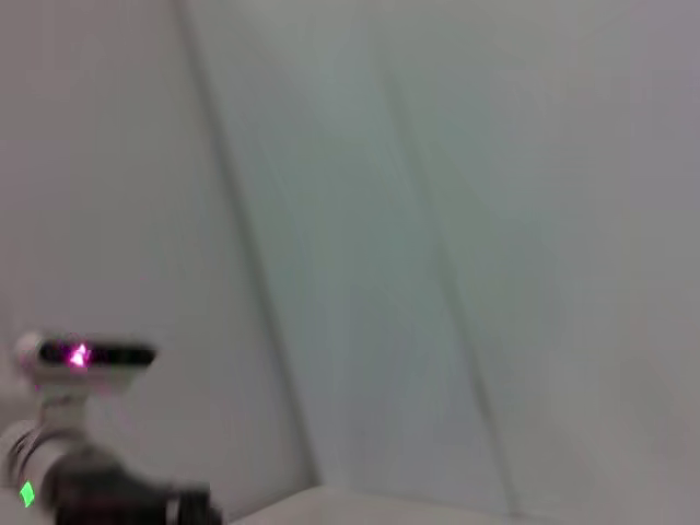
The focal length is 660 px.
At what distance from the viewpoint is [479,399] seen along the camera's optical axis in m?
0.751

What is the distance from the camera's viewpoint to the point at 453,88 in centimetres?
66.2

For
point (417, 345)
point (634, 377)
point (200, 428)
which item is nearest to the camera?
point (634, 377)

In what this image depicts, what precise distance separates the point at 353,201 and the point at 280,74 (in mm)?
208

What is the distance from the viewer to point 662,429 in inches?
22.88

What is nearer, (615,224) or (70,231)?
(615,224)

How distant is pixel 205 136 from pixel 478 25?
0.511m

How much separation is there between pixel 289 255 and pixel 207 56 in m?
0.333

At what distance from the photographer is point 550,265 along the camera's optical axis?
24.60 inches

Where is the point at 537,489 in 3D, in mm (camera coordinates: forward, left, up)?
(721, -194, -243)

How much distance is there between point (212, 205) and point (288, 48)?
26.5 centimetres

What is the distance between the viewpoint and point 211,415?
38.03 inches

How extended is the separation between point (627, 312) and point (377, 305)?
339 mm

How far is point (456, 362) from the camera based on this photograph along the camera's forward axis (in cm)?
76.3

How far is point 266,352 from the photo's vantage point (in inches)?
40.19

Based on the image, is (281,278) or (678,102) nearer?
(678,102)

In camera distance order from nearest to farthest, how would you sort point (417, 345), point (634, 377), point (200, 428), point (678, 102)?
point (678, 102) < point (634, 377) < point (417, 345) < point (200, 428)

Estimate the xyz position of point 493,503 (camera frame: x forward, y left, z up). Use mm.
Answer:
(779, -159, -279)

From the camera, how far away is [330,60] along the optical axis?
0.801 m

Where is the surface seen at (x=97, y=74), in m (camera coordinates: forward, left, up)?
(0.920, 0.357, 0.261)

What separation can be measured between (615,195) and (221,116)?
2.130ft

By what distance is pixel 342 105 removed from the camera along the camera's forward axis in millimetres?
802

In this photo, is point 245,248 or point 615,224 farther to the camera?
point 245,248
